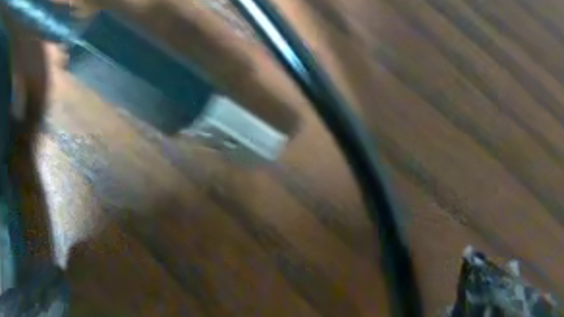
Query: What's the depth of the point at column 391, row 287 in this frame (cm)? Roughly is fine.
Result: 11 centimeters
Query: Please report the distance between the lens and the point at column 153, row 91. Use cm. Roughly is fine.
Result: 9 centimeters
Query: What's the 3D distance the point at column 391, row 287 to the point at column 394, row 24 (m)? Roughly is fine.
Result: 0.04 meters
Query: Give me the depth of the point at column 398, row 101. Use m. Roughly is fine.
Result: 0.11 meters
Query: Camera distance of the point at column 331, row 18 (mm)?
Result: 104 millimeters
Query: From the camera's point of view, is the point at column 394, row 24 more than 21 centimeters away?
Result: no
